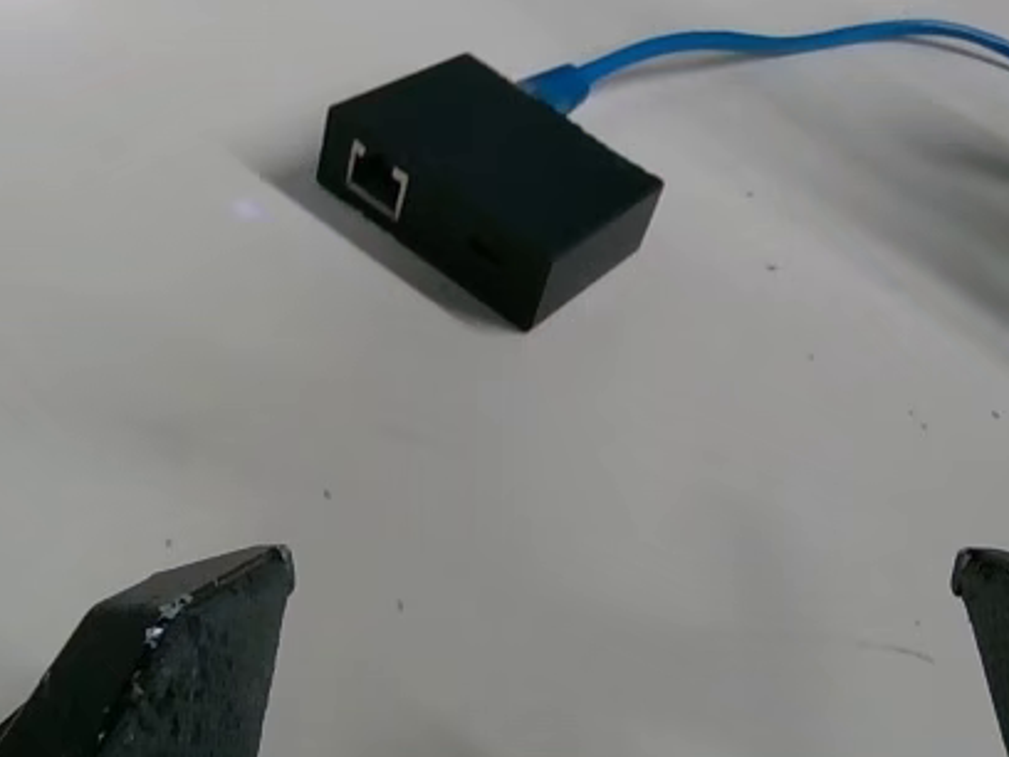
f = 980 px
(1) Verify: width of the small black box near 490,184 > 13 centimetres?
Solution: nope
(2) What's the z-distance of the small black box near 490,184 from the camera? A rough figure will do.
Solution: Depth: 18 centimetres.
